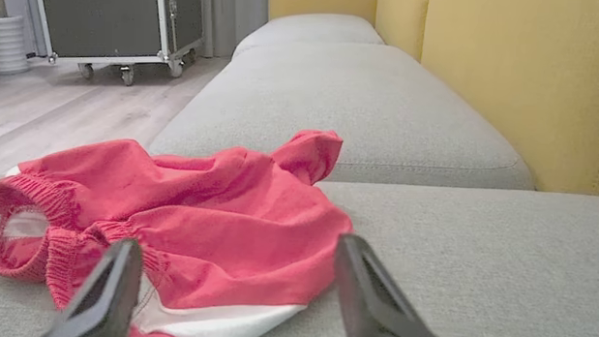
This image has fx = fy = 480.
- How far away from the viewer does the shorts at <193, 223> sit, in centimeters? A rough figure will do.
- Maybe 29 centimeters.
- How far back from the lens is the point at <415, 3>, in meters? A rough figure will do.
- About 1.73 meters.
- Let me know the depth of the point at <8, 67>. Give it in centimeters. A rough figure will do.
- Maybe 304 centimeters.
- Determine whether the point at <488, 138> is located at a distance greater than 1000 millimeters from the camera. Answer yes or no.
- No
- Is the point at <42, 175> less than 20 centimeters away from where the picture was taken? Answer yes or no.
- No
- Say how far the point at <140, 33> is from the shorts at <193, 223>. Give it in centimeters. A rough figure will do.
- Best guess: 260 centimeters.
